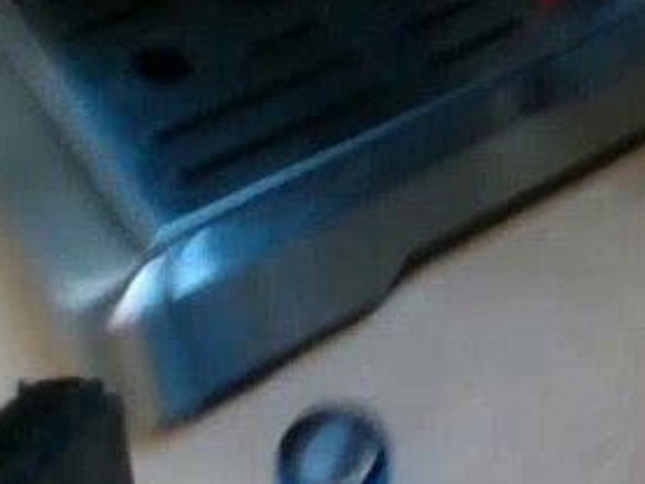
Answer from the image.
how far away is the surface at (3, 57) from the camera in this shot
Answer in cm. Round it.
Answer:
40 cm
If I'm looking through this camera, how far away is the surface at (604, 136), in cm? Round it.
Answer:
42 cm
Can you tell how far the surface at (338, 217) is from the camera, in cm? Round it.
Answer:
37 cm
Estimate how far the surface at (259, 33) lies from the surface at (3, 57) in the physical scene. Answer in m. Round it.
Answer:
0.07 m
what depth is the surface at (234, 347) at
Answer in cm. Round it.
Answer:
38 cm
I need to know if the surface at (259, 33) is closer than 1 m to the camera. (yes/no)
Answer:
yes
